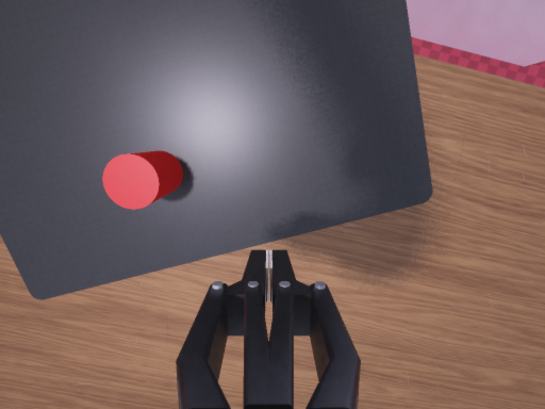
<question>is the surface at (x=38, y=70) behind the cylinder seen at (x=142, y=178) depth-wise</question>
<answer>yep</answer>
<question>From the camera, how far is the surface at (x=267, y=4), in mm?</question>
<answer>about 297mm</answer>
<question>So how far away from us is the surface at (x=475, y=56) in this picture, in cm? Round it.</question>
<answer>about 103cm</answer>
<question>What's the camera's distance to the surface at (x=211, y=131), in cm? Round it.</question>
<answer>about 32cm</answer>
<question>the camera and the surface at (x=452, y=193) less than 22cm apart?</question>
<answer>nope</answer>
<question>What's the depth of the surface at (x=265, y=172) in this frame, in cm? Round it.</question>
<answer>about 34cm</answer>
